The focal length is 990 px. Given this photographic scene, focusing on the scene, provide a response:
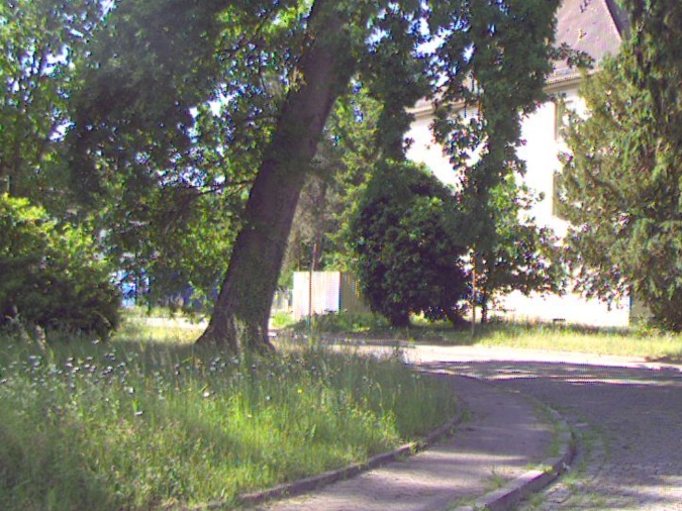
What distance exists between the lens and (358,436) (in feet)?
30.1

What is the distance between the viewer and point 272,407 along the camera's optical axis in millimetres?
8956

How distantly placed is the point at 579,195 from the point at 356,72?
71.8ft

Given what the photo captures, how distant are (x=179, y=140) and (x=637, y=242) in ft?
59.5

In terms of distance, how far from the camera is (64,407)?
710cm

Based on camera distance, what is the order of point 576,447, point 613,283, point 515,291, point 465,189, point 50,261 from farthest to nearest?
point 515,291
point 613,283
point 50,261
point 465,189
point 576,447

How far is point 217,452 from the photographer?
7701 millimetres

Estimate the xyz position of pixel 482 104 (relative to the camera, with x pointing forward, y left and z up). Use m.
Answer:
(13.03, -1.83, 1.88)

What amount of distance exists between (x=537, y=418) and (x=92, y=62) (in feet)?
31.0

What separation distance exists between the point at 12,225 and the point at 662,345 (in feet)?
59.0

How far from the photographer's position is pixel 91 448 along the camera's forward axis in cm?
681

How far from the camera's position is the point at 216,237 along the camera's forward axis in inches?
917

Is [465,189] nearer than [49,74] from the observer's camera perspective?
Yes

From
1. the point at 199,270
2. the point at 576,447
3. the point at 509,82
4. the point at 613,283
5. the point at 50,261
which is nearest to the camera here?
the point at 576,447

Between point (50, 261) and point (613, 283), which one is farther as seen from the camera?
point (613, 283)

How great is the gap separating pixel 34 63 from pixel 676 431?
3513 centimetres

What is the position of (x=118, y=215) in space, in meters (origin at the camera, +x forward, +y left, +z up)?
(20.55, 4.62, 0.78)

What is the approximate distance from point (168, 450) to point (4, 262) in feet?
58.6

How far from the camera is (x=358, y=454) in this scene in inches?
346

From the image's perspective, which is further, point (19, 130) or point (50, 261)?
point (19, 130)

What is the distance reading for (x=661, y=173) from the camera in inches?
1276

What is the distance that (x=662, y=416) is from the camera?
1342cm

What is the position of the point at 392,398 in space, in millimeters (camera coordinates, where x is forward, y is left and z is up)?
(11340, -580, -1578)
